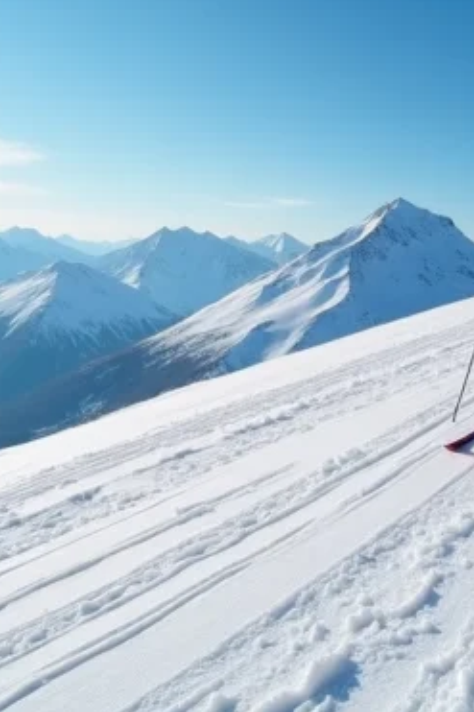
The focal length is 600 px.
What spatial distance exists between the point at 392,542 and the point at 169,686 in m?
2.40

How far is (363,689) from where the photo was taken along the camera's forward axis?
403 centimetres

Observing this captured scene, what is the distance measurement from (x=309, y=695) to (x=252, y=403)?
865 centimetres

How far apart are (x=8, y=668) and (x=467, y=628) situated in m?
3.18

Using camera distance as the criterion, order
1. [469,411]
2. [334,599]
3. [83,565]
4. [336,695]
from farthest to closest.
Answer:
[469,411] > [83,565] > [334,599] > [336,695]

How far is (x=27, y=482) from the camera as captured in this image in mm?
9004

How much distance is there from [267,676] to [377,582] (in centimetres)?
131

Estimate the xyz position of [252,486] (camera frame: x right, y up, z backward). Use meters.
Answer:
(0.18, -1.54, -7.56)

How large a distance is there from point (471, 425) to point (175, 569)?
512 cm

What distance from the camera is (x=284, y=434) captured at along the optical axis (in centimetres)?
979

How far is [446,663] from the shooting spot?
13.6 ft

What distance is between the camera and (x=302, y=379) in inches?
580

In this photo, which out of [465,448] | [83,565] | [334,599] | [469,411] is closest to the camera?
[334,599]

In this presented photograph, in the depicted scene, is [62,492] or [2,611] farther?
[62,492]

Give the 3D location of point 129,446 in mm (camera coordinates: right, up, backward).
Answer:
(-1796, -1471, -10367)

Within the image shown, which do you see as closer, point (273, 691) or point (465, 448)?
point (273, 691)

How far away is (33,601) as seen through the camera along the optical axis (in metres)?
5.35

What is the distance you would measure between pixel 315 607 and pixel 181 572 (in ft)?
4.19

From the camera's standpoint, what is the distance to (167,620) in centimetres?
486

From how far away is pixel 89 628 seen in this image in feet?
15.9

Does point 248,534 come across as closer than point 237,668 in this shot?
No

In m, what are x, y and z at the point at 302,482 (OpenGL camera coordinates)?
(0.77, -1.46, -7.37)

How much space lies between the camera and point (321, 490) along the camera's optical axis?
702cm
